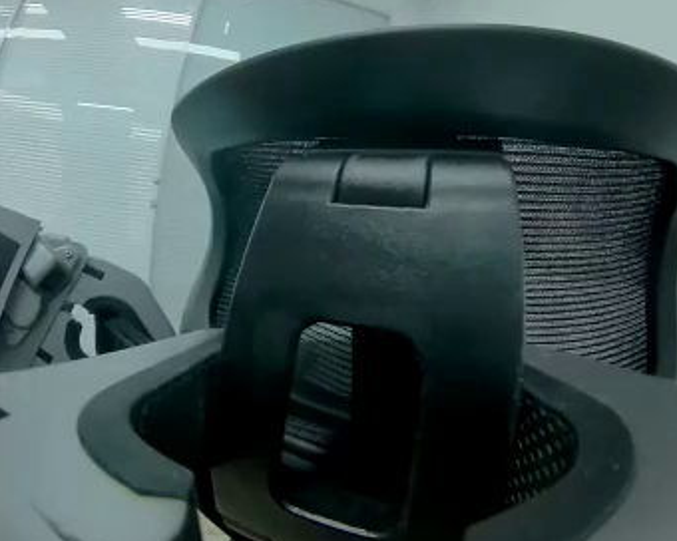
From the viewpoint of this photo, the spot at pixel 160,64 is 109.8 cm away.
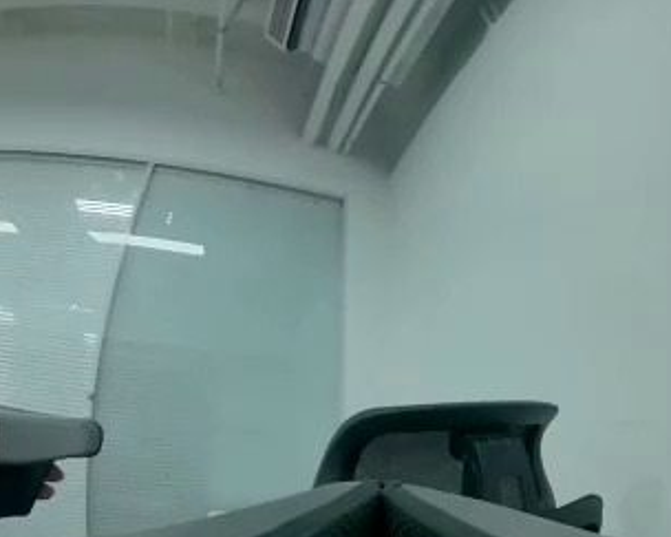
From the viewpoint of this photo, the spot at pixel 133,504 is 105.7 cm away.
